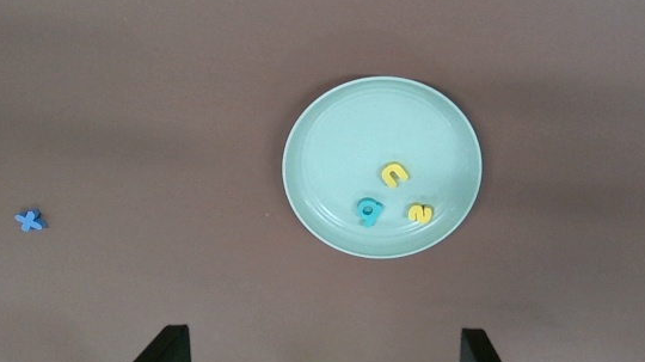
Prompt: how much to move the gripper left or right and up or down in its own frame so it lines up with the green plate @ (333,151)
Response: 1.3 cm left / 4.3 cm up

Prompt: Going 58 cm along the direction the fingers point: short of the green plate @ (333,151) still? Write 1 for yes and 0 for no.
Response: 0

